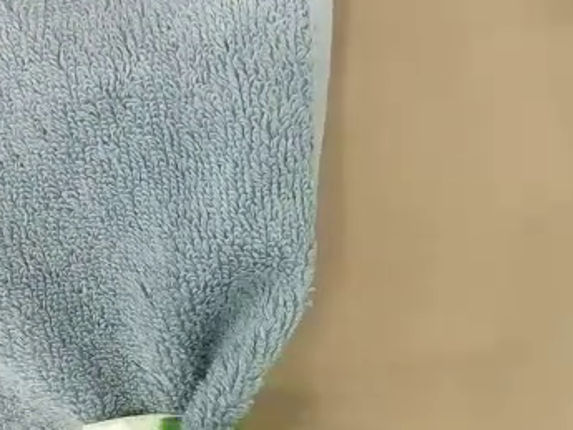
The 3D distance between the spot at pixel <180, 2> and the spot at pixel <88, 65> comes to 0.024 m.
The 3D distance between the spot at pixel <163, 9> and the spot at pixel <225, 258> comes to 0.057 m.
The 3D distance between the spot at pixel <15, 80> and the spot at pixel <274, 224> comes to 0.067 m.
